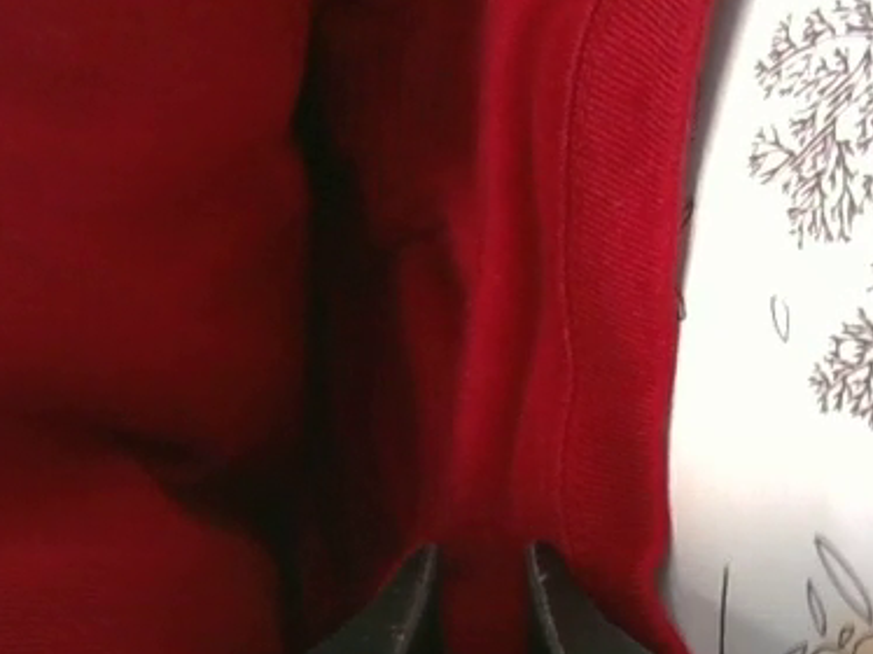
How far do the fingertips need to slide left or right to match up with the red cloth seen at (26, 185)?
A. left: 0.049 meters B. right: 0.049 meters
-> A.
